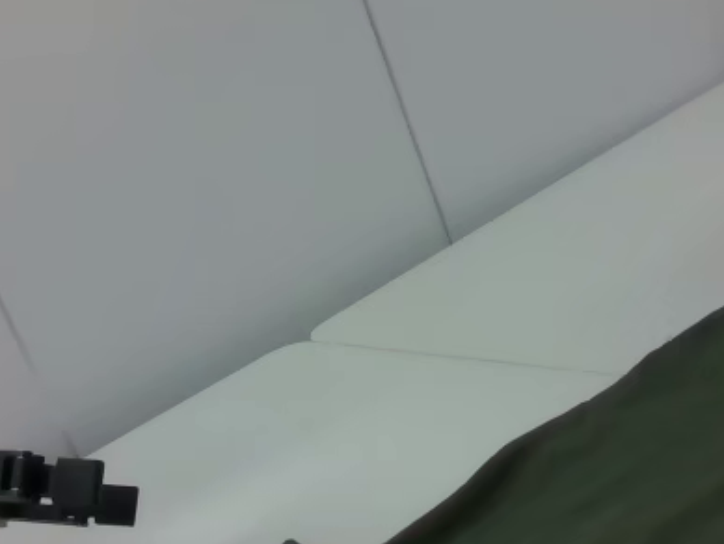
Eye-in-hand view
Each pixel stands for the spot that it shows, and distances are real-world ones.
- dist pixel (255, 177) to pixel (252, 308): 11.2 cm.
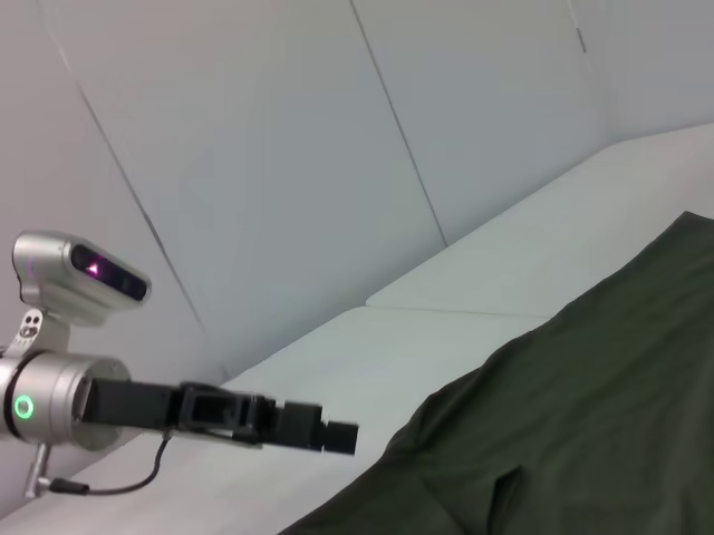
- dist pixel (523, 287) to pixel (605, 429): 31.7 cm.
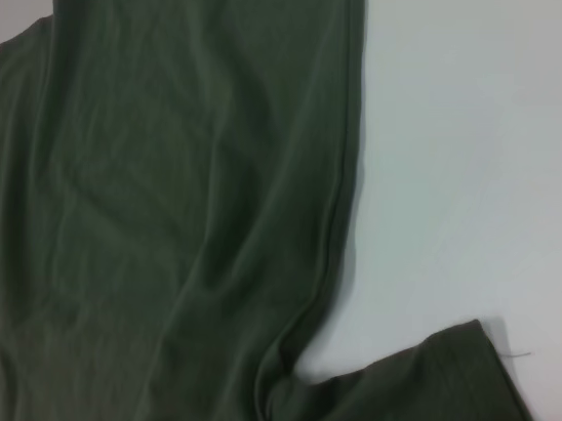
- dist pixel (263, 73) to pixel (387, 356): 20.5 cm.
